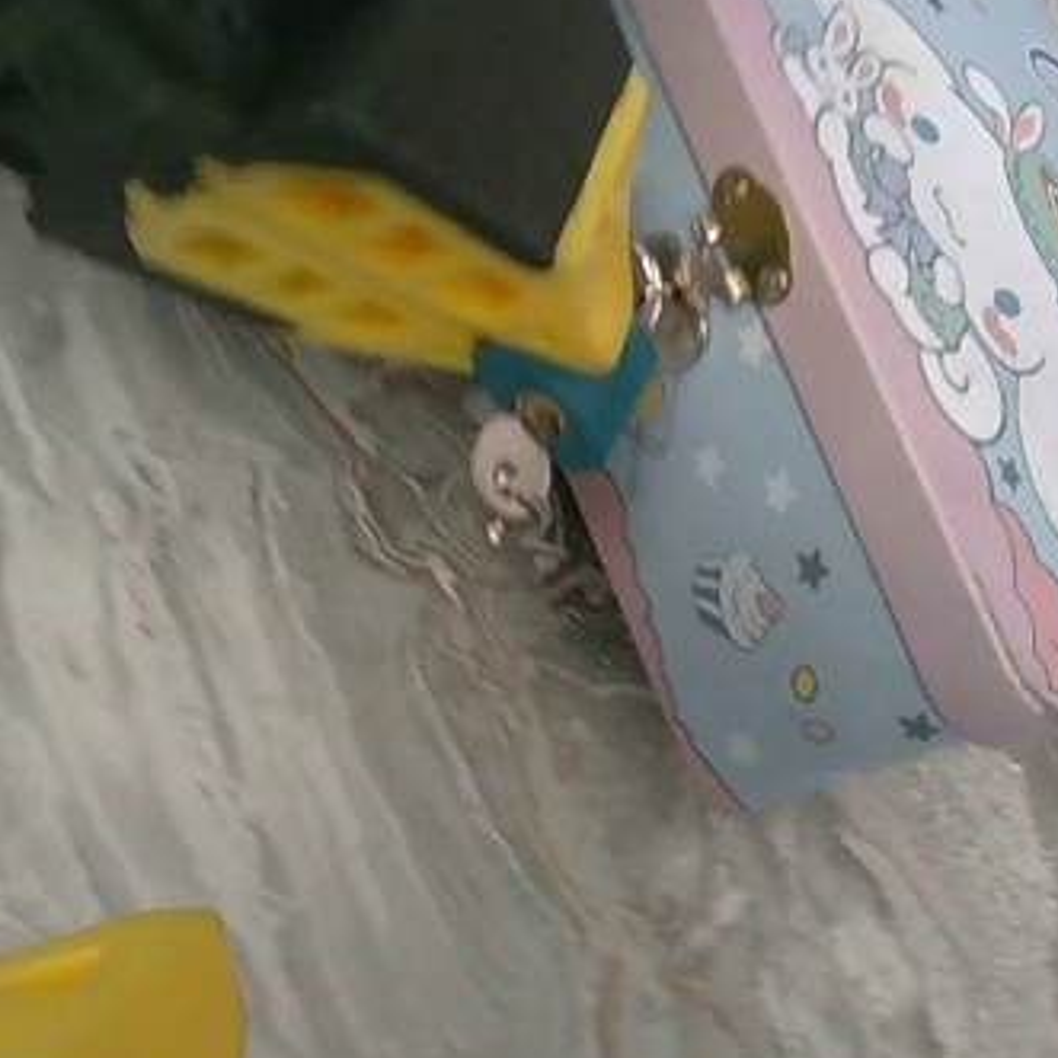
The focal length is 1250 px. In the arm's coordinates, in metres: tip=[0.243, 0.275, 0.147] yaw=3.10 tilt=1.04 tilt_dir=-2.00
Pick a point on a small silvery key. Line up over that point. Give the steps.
Small silvery key: at (513, 474)
Going straight down, the gripper lands at: (275, 1038)
Error right in the image ≈ 0.002 m
Error up in the image ≈ 0.066 m
Image right, in the arm's axes = (cos(yaw), sin(yaw)) = (cos(3.10), sin(3.10)) = (-0.999, 0.042)
Image up, in the arm's axes = (-sin(yaw), cos(yaw)) = (-0.042, -0.999)
Move = error right × image right + error up × image up = 0.002 × (-0.999, 0.042) + 0.066 × (-0.042, -0.999) = (-0.005, -0.066) m
Target = tip + move = (0.243, 0.275) + (-0.005, -0.066) = (0.238, 0.209) m
Length of the move = √((-0.005)² + (-0.066)²) = 0.066 m
Lined up before the move (within 0.02 m)? 0.066 ≥ 0.02, so no
